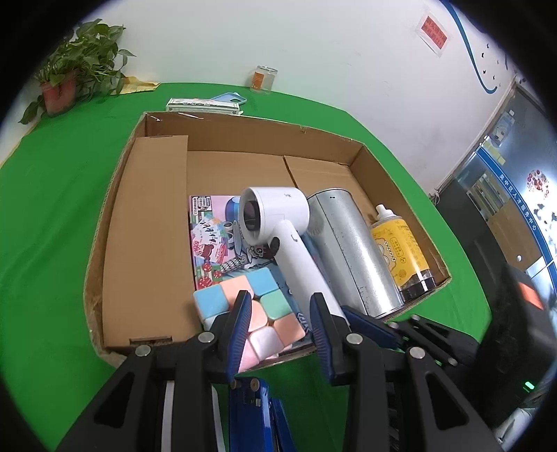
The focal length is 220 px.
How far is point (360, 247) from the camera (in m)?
0.21
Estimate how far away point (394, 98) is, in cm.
88.1
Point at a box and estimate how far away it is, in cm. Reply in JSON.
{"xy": [140, 286], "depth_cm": 13.0}
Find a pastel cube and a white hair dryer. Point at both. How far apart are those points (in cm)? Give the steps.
Pastel cube: pixel (275, 305), depth ≈ 13.5 cm
White hair dryer: pixel (273, 215), depth ≈ 18.4 cm
Difference in the image plane ≈ 6.3 cm
Depth difference = 18.4 − 13.5 = 4.9 cm
Distance = √(difference in the image plane² + depth difference²) = √(6.3² + 4.9²) = 8.0 cm
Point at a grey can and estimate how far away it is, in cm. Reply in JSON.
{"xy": [339, 240], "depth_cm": 21.4}
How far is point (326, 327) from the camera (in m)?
0.08
